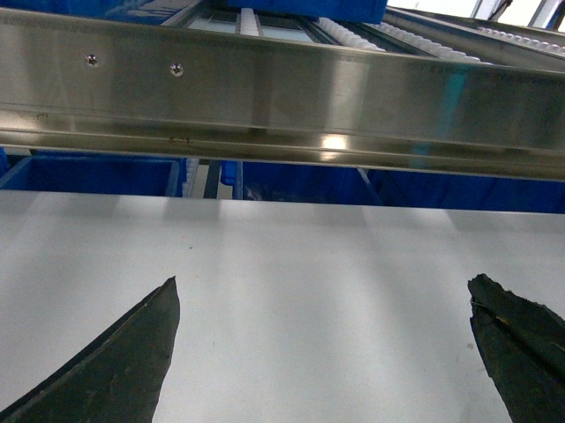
the spot at pixel (184, 302)/the spot at pixel (11, 172) closer to camera:
the spot at pixel (184, 302)
the spot at pixel (154, 204)/the spot at pixel (137, 76) closer to camera:
the spot at pixel (137, 76)
the spot at pixel (294, 75)/the spot at pixel (420, 322) closer to camera:
the spot at pixel (294, 75)
the spot at pixel (358, 386) range from camera:
0.264 meters
the spot at pixel (420, 322) distance from the spot at pixel (137, 76):
0.304 meters
